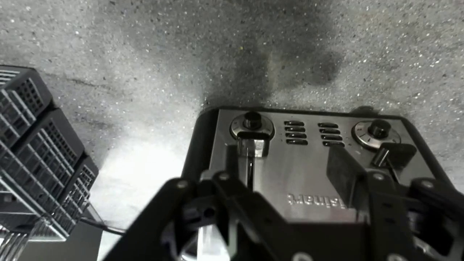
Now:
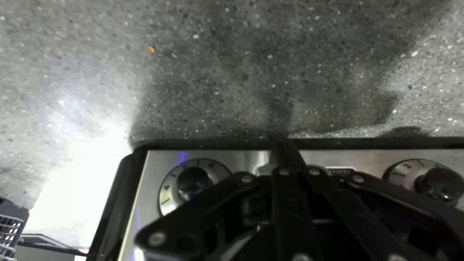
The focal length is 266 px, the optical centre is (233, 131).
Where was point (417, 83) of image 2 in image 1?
[367, 78]
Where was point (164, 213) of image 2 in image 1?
[235, 133]
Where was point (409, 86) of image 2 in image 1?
[364, 79]
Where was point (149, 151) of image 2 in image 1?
[220, 110]
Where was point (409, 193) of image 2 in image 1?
on the gripper
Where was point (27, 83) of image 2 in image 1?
[167, 61]
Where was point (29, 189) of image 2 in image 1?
[114, 145]
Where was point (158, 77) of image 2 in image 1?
[239, 63]
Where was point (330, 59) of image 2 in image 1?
[325, 60]
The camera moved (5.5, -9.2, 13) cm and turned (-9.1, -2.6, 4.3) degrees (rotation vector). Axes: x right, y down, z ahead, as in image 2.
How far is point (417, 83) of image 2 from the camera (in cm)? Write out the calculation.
Same point in image 1: (367, 78)
Lens distortion: small
Without the rotation = (367, 78) rotated by (9.1, 2.6, -4.3) degrees = (383, 19)
Shift in y = 19 - 83 = -64 px
Pixels from centre = 19 - 131 = -112 px
Depth = (focal length × move down - pixels from centre × move ahead) / shift = (266 × (-9.2) - (-112) × 13) / (-64) = (-2447.2 - (-1456)) / (-64) = -991.2 / (-64) = 15.5 cm
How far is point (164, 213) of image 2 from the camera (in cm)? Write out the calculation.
Same point in image 1: (235, 133)
Lens distortion: small
Without the rotation = (235, 133) rotated by (9.1, 2.6, -4.3) degrees = (246, 90)
Shift in y = 90 - 213 = -123 px
Pixels from centre = 90 - 131 = -41 px
Depth = (focal length × move down - pixels from centre × move ahead) / shift = (266 × (-9.2) - (-41) × 13) / (-123) = (-2447.2 - (-533)) / (-123) = -1914.2 / (-123) = 15.6 cm
